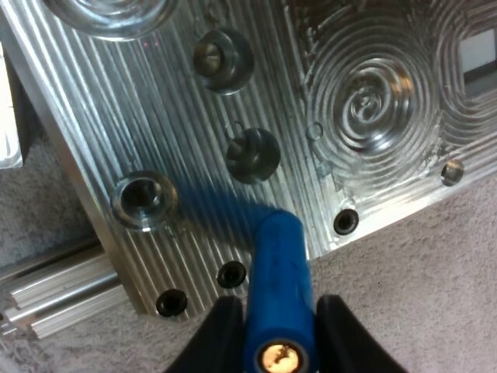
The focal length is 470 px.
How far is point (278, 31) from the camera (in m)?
0.142
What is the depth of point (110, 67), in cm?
12.9
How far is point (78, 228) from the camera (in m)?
0.198
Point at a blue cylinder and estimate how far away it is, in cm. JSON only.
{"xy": [280, 306], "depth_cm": 10.0}
